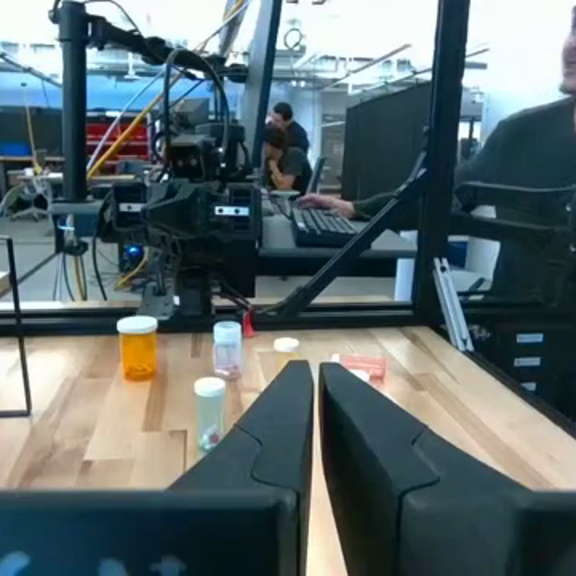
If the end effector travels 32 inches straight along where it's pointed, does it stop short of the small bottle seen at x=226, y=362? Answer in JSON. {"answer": false}
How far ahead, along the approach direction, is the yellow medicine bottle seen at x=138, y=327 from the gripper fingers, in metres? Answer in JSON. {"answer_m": 0.351}
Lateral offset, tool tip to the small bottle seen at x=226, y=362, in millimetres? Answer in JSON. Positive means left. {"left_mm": 52}
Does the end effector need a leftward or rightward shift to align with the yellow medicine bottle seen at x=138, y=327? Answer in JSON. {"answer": "left"}
